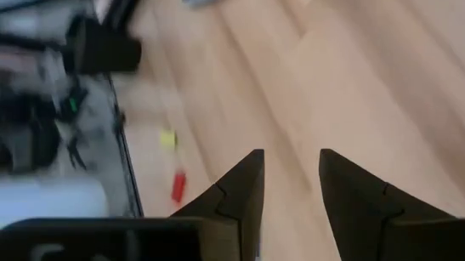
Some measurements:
- Looking at the image, how far left or right of the fingertips is the red eraser? Answer in centimeters.
= left: 14.4
- Gripper-frame vertical error to the red eraser? Answer in centimeters.
= down: 18.0
- What's the forward offset of the red eraser from the fingertips along the tool axis? Answer in centimeters. Leave out the unit.
= 25.2
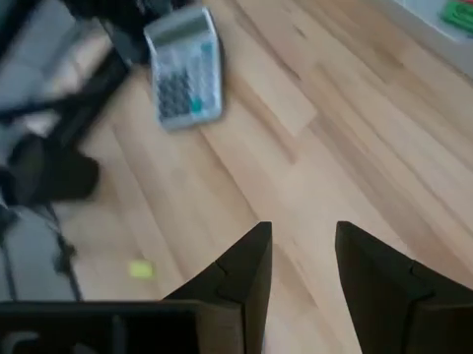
- Looking at the image, how far left or right of the fingertips is the yellow eraser? Answer in centimeters.
= left: 20.7
- Gripper-frame vertical error to the yellow eraser? Answer in centimeters.
= down: 22.5
- What's the forward offset of the yellow eraser from the fingertips along the tool axis? Answer in centimeters. Leave out the unit.
= 28.4
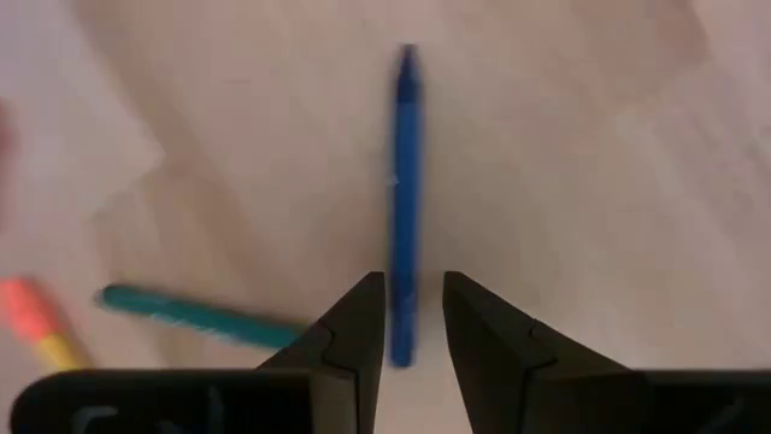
- Looking at the image, how far left or right of the fingertips is the blue pen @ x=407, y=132? Answer in centimeters.
= left: 0.4
- Gripper-frame vertical error to the red eraser? Answer in centimeters.
= down: 2.4
- What's the forward offset of the red eraser from the fingertips along the tool axis? Answer in centimeters. Leave out the unit.
= 2.5
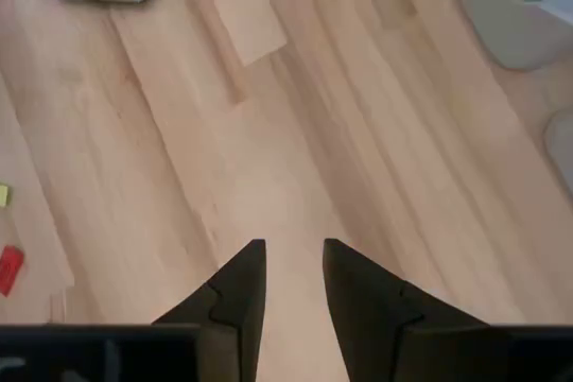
- Looking at the image, how far left or right of the fingertips is the red eraser? Answer in centimeters.
= left: 26.7
- Gripper-frame vertical error to the red eraser? Answer in centimeters.
= down: 12.8
- What's the forward offset of the red eraser from the fingertips along the tool axis? Answer in centimeters. Leave out the unit.
= 19.9
